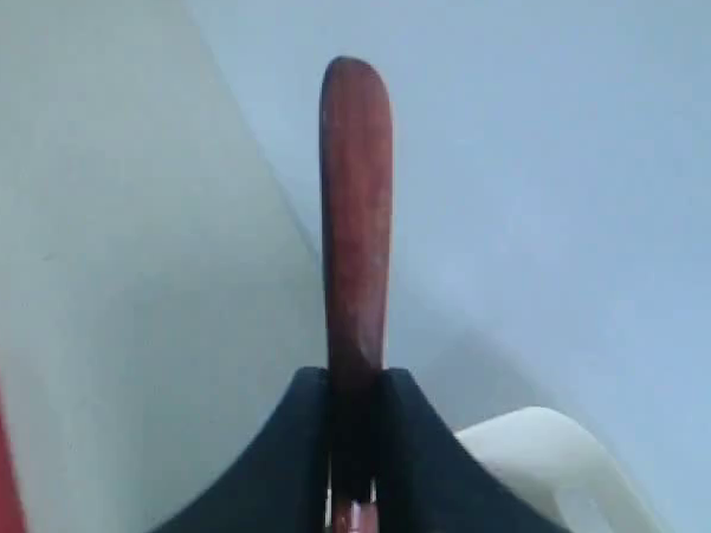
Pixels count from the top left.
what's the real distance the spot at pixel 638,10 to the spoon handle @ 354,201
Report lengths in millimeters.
302 mm.

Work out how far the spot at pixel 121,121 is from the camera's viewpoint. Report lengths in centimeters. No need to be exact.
51 cm.

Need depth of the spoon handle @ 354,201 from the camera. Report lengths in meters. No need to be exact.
0.09 m.

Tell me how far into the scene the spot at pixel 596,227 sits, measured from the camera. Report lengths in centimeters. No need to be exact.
35 cm.

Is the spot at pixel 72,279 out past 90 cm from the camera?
No.

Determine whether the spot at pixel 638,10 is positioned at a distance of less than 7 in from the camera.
No.

